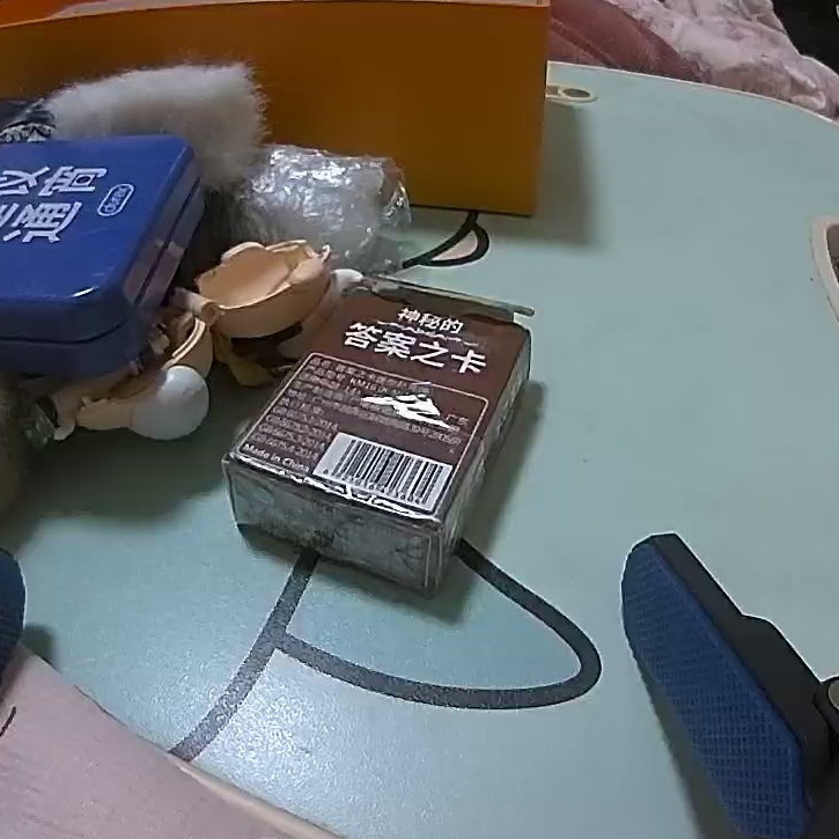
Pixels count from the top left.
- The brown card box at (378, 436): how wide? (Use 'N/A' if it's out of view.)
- 4.2 centimetres
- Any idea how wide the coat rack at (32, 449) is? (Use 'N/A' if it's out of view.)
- N/A
